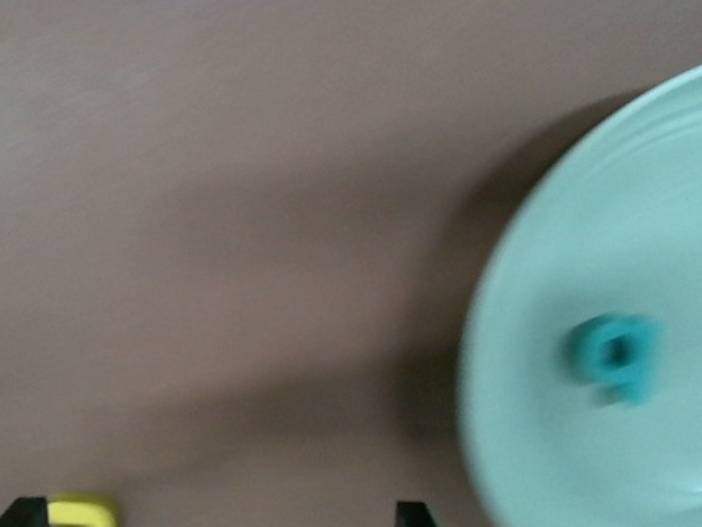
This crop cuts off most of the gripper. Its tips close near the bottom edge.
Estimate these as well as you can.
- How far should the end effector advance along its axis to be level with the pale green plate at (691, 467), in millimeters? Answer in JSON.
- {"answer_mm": 66}
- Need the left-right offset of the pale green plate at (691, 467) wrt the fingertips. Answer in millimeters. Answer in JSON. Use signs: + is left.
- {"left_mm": -168}
